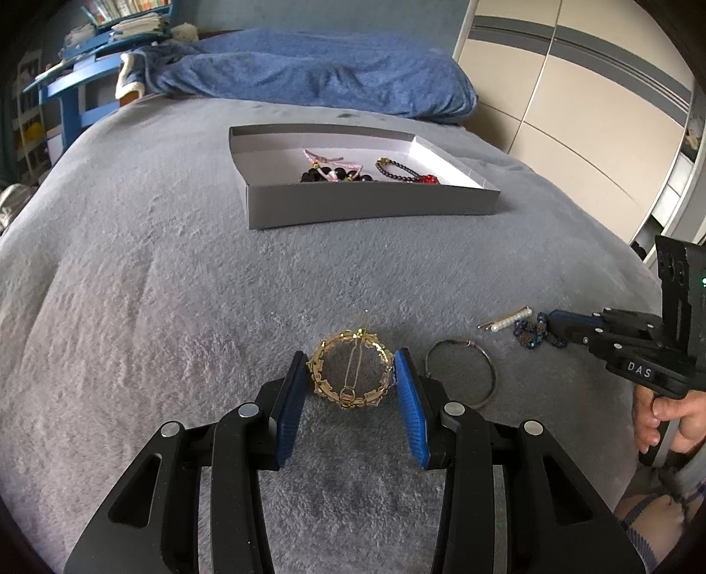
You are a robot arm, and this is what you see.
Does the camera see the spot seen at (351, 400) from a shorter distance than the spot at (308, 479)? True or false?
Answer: false
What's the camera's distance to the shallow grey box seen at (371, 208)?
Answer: 22.1 centimeters
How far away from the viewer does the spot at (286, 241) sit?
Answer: 18.7 centimeters
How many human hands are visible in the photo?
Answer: One hand
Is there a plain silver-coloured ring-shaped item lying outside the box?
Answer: Yes, a thin silver-coloured ring-shaped item lies on the grey fabric.
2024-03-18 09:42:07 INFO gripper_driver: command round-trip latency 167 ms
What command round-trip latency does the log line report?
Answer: 167 ms
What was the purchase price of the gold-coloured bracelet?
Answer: The photo does not show what the gold-coloured bracelet cost.
